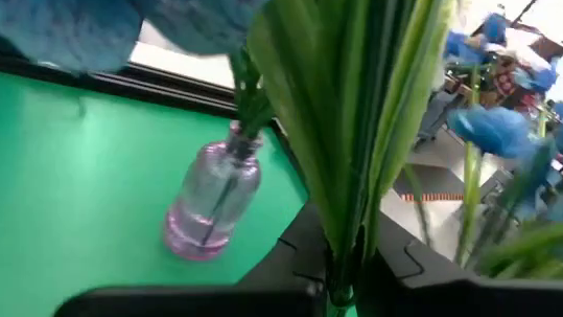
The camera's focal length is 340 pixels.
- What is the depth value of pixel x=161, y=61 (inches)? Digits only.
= 21.8
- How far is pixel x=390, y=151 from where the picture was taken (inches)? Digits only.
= 2.6
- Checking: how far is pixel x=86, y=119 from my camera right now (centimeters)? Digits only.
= 38.5
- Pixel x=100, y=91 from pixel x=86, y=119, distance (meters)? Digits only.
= 0.063
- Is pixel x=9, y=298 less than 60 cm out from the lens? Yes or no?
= Yes
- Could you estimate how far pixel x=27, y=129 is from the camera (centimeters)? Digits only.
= 33.9
